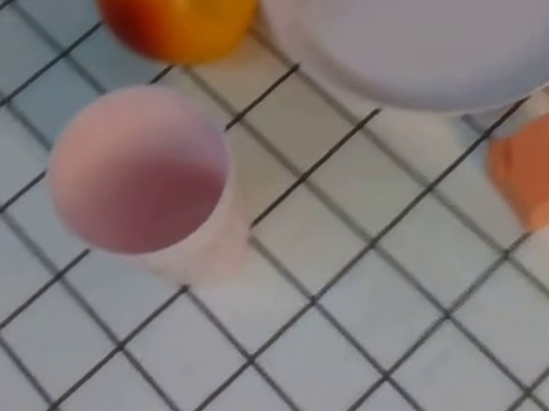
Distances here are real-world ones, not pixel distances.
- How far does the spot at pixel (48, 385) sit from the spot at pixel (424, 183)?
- 7.6 inches
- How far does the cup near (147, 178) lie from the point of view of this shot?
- 17.6 inches
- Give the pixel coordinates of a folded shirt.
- no folded shirt visible
